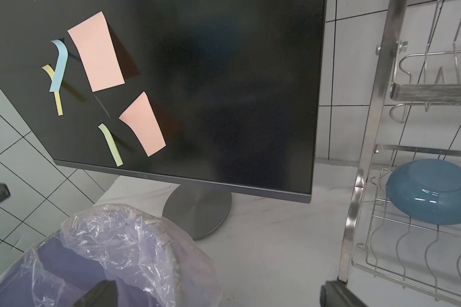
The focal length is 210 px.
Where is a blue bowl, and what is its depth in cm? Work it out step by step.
Position in the image: (434, 195)
Opposite edges: (427, 222), (440, 159)
Size in pixels = sqrt((440 - 427)**2 + (222 - 159)**2) = 64 px
Actual size ~ 10.0 cm
Distance from the camera = focal length * actual size / size in pixels = 210 * 10.0 / 64 = 32.8 cm
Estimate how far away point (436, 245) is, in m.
0.365
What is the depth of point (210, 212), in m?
0.555
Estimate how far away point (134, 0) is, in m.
0.232
